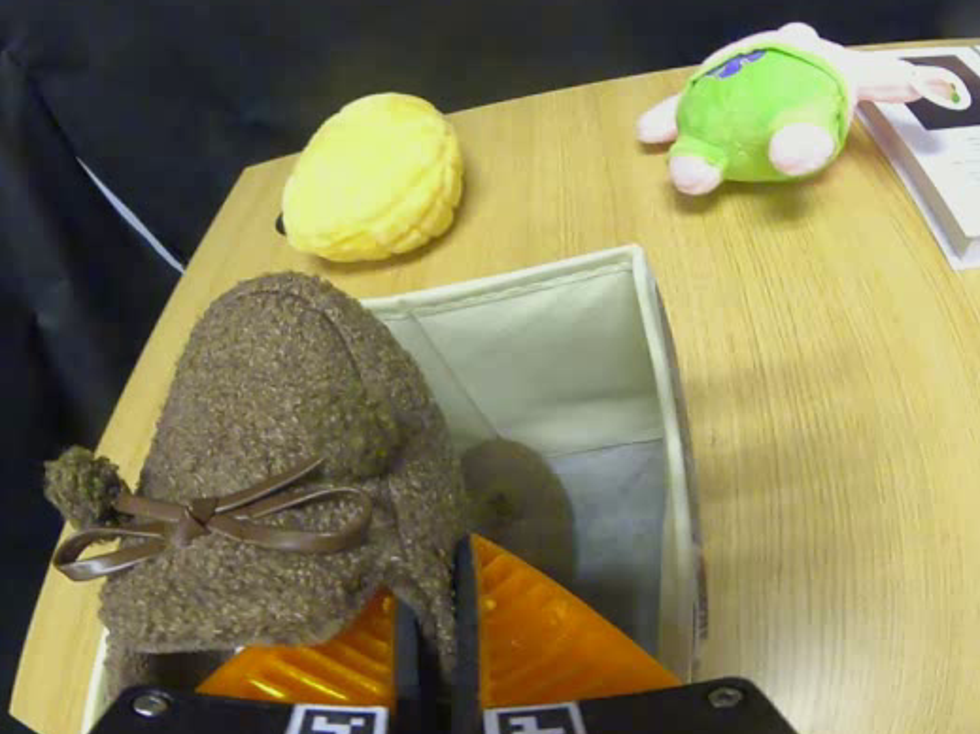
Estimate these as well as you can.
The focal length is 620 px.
What's the yellow bun-shaped soft toy at pixel <374, 183>'s width? Answer: The yellow bun-shaped soft toy at pixel <374, 183> is roughly 14.3 cm across.
